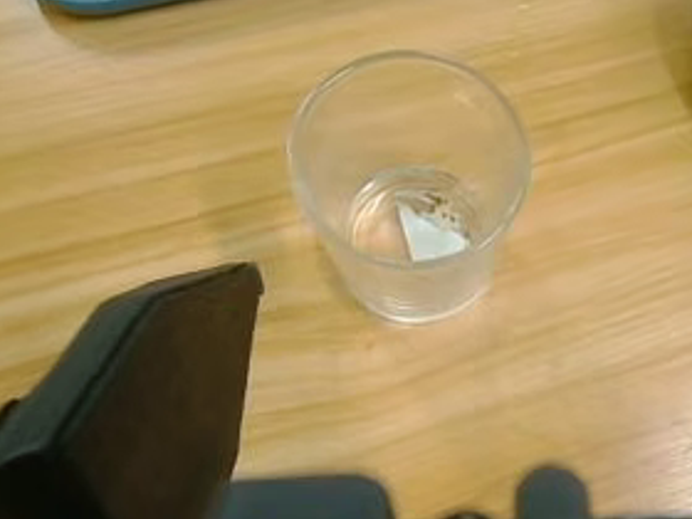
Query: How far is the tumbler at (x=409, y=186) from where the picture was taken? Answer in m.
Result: 0.310 meters
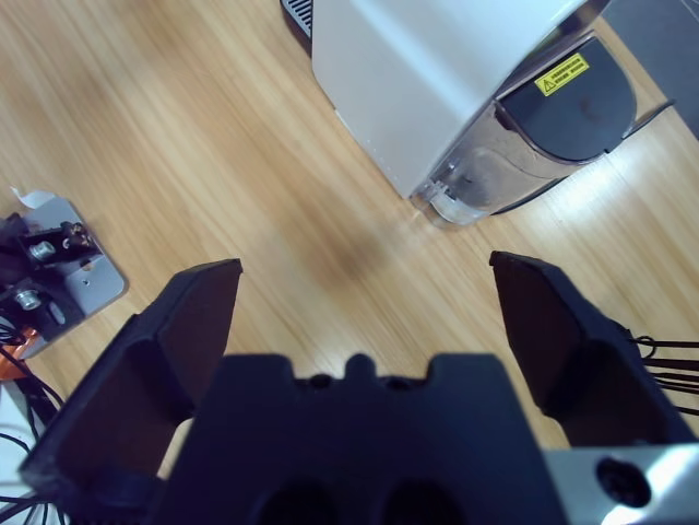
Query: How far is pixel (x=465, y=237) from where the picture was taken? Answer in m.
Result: 0.364 meters
